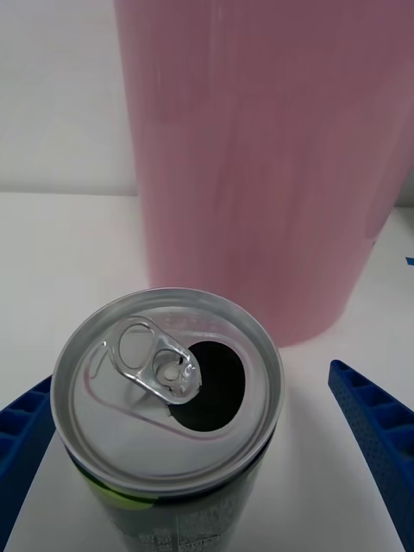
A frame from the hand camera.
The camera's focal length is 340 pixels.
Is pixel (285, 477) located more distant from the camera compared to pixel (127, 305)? Yep.
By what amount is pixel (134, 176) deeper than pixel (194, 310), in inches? 9.7 in, approximately.
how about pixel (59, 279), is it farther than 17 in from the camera Nope.
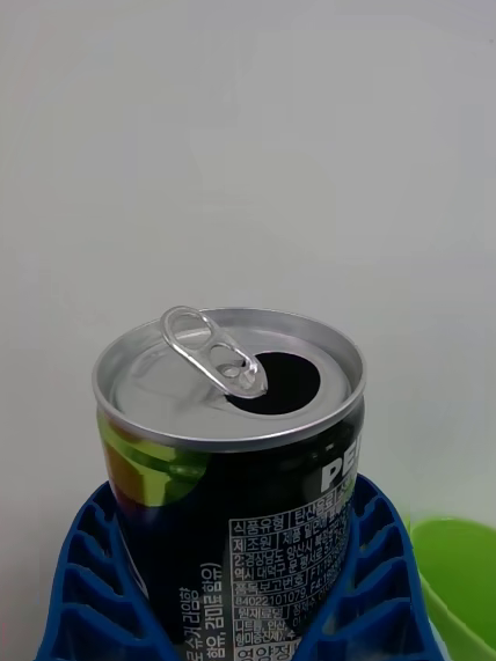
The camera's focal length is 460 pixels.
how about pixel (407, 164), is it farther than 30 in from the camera Nope.
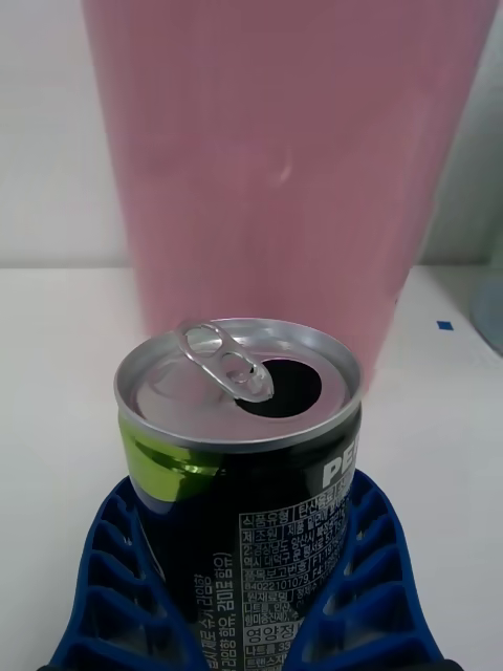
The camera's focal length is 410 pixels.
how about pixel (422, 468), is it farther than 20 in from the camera Nope.
